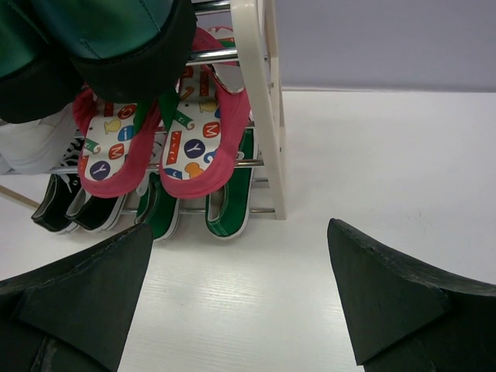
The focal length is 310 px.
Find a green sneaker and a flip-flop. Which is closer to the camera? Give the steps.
Green sneaker: at (157, 208), depth ≈ 48.0 cm
Flip-flop: at (205, 129), depth ≈ 34.9 cm
Depths: 34.9 < 48.0
Closer: flip-flop
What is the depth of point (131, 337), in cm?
48.3
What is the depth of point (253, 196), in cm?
55.3
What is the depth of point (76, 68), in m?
0.196
